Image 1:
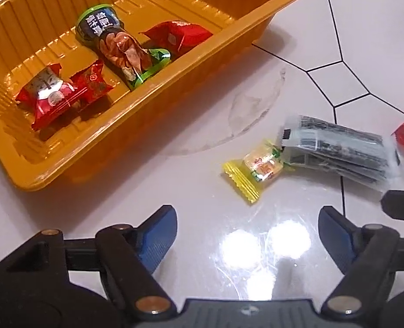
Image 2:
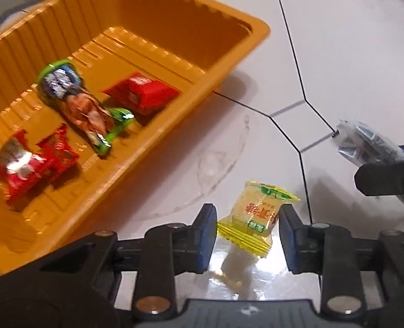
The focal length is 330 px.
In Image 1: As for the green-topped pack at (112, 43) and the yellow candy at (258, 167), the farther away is the green-topped pack.
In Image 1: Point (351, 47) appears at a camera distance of 29.7cm.
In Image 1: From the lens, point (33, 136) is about 23.8cm away.
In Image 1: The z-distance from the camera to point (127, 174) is 23.3cm.
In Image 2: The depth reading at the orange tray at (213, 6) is 27.4cm.
